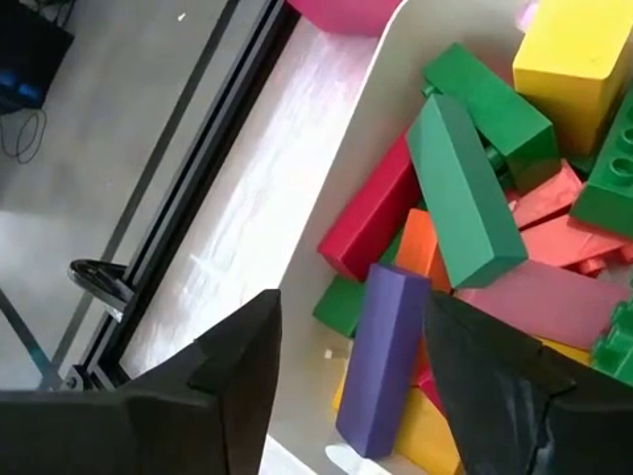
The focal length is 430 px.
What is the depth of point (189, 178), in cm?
31.6
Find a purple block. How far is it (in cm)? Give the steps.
Location: (377, 383)
Endpoints: (351, 356), (412, 369)
Size in the image = √((412 - 351)² + (369 - 356)²) = 62 px
Physical size ≈ 2.5 cm
Distance = focal length · physical size / size in the image = 430 · 2.5 / 62 = 17.3 cm
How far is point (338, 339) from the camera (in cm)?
21.6
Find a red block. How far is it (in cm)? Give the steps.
Location: (372, 218)
Endpoints: (356, 194), (400, 225)
Size in the image = √((400 - 356)² + (225 - 194)²) = 54 px
Physical size ≈ 2.5 cm
Distance = focal length · physical size / size in the image = 430 · 2.5 / 54 = 19.9 cm
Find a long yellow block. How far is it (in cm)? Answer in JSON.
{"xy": [571, 60], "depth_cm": 14.0}
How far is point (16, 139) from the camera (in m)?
2.403
